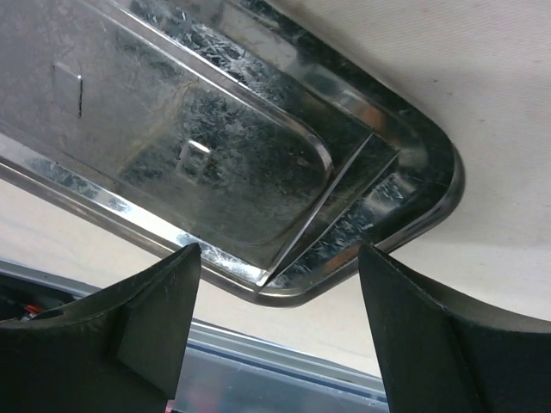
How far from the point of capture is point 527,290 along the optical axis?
15.9 centimetres

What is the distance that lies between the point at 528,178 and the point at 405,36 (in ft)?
0.221

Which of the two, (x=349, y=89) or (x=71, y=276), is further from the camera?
(x=71, y=276)

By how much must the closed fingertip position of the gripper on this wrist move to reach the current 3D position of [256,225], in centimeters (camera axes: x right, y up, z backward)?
(-1.2, 1.1, -2.5)

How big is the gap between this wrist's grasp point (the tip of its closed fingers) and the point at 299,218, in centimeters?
2.1

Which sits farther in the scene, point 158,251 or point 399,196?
point 158,251

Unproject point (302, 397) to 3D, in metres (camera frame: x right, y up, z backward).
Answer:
(0.023, -0.215, -0.389)

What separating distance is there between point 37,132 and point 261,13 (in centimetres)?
13.7

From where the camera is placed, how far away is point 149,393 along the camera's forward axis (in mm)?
93

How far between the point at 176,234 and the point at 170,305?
9.6 centimetres

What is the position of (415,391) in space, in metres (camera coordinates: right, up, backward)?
(0.035, -0.047, -0.088)

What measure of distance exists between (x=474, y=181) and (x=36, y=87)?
0.185 metres

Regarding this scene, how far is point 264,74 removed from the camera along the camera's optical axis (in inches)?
4.49

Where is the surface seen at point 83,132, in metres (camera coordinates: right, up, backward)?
(-0.094, 0.038, -0.158)

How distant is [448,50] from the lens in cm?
9.5

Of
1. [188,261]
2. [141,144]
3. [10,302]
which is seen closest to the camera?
[188,261]

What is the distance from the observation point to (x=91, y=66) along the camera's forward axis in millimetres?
130

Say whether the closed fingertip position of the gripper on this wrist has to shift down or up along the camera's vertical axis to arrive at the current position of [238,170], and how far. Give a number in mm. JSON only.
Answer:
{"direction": "up", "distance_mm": 36}

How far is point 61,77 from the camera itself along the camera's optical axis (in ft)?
0.452

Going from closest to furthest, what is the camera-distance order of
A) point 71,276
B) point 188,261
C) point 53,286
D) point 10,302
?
point 188,261 → point 71,276 → point 53,286 → point 10,302

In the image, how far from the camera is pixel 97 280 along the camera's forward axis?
0.297 metres

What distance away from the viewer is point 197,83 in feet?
0.404

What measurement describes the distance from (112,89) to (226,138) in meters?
0.050

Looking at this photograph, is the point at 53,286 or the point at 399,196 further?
the point at 53,286

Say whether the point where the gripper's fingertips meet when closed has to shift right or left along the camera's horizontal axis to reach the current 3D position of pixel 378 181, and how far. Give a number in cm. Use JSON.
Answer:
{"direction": "right", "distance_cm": 3.9}

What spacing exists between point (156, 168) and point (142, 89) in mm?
41

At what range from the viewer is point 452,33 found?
0.300 feet
